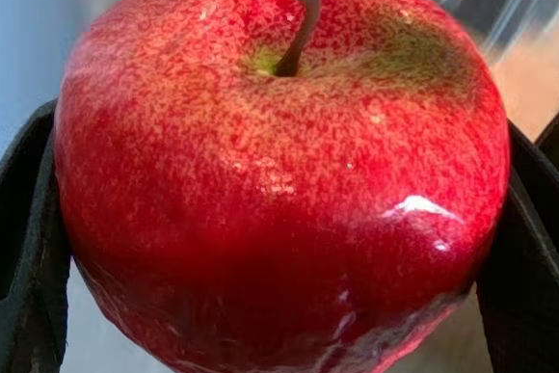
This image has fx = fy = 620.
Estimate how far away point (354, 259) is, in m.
0.073
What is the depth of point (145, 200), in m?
0.076
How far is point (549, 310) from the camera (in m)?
0.076
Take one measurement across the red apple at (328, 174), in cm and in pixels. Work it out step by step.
Actual size ~ 6.2 cm
Edges: (57, 174), (508, 174)
Size in the image = 508 - 57 = 451 px
